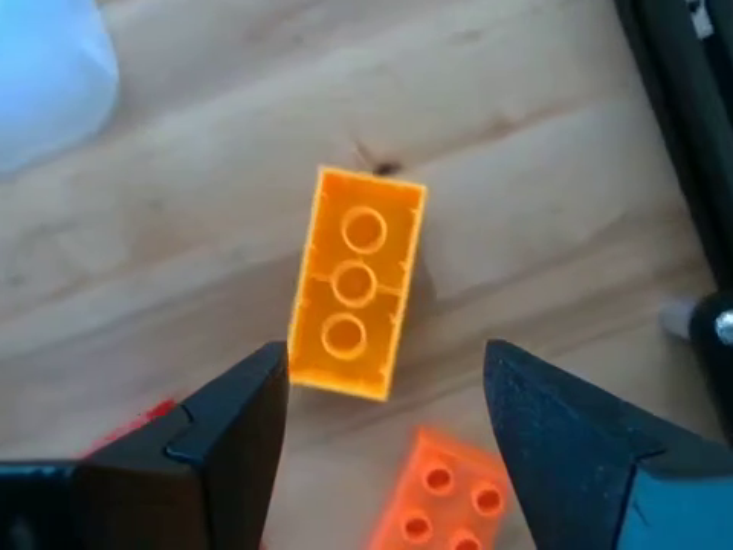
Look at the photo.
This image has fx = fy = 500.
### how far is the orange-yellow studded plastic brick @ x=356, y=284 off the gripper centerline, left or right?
Taken left-right from the claw, the orange-yellow studded plastic brick @ x=356, y=284 is located 8 mm to the left.

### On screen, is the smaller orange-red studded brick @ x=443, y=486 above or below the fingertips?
In the image, the smaller orange-red studded brick @ x=443, y=486 is below the fingertips.

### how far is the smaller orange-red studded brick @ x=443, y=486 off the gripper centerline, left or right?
Taken left-right from the claw, the smaller orange-red studded brick @ x=443, y=486 is located 19 mm to the right.

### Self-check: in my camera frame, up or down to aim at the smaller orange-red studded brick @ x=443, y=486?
In my own camera frame, to point at the smaller orange-red studded brick @ x=443, y=486 I have to go down.

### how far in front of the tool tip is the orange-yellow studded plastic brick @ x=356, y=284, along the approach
The axial distance from the jaws to the orange-yellow studded plastic brick @ x=356, y=284 is 43 mm.

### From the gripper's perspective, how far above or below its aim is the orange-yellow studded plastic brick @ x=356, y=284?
In the gripper frame, the vertical correction needed to align with the orange-yellow studded plastic brick @ x=356, y=284 is 1 mm up.

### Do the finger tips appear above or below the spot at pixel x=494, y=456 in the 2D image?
In the 2D image, the finger tips are above the spot at pixel x=494, y=456.

